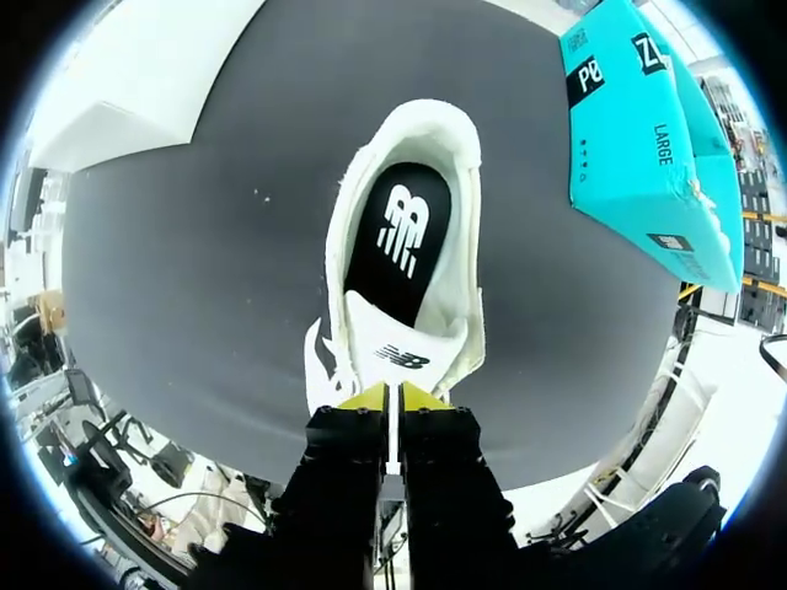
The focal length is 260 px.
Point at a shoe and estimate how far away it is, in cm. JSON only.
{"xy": [402, 245], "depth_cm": 17.5}
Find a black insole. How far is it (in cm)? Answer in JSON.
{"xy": [406, 215], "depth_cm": 17.1}
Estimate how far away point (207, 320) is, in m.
0.21
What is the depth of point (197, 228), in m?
0.19
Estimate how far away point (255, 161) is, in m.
0.19
